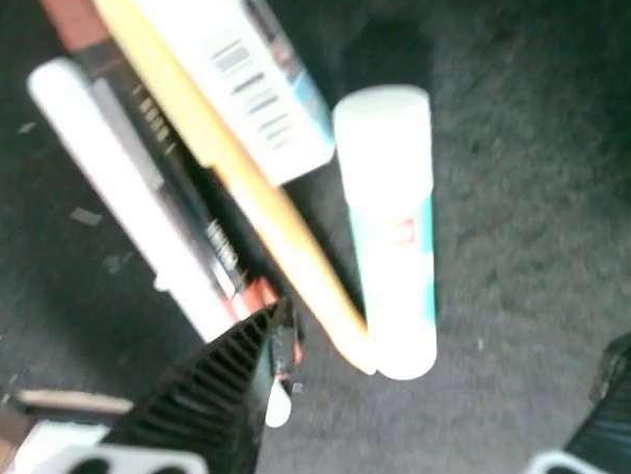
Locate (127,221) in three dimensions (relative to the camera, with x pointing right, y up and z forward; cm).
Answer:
(-5.6, 0.5, 14.3)

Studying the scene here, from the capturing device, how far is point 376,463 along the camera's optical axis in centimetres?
21.5

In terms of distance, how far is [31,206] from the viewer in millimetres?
154

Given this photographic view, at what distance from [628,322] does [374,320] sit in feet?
0.27

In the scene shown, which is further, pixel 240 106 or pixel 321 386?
pixel 321 386

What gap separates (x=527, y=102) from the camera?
0.391 ft

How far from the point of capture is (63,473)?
2.78 inches

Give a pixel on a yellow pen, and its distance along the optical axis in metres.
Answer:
[223, 165], 0.128 metres

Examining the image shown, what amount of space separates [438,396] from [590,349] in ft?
0.18

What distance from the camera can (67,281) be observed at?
0.564ft

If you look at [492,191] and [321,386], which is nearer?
[492,191]

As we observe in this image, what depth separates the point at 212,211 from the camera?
0.15 meters

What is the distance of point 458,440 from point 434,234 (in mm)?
104

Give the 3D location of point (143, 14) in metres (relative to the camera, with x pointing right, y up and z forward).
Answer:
(-0.039, 0.051, 0.109)

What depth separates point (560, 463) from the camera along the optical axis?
0.235ft

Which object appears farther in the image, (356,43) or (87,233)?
(87,233)

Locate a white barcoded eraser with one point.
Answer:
(243, 72)

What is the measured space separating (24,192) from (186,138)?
6.4 cm

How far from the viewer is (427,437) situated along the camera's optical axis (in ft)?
0.66
